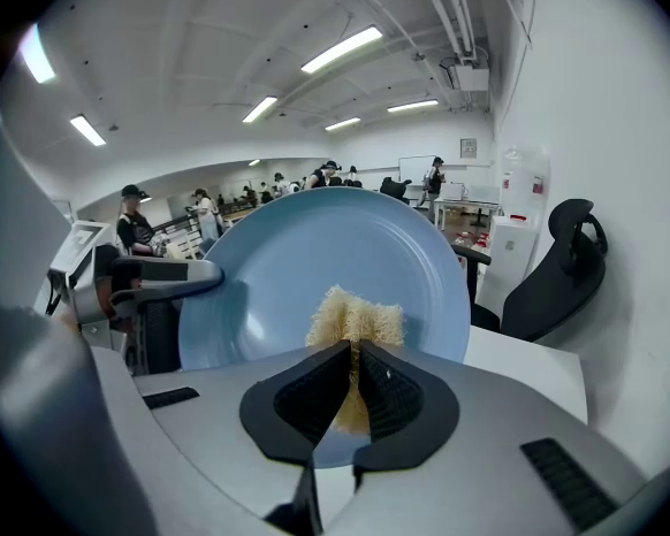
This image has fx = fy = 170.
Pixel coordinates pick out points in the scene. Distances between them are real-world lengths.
Straight-line distance, the point at <400, 123> to the point at <302, 160>: 11.9 feet.
Straight-line distance, the point at <489, 282> to the point at <219, 134>: 19.1 feet.
Straight-line distance, the point at <493, 122> to the point at <463, 217>: 9.2 feet.
The depth gap between the point at <219, 134> and the farther point at <400, 123> is 2.4 feet.
Relative to the camera, the point at <493, 122> sits at a depth of 8.3 feet.
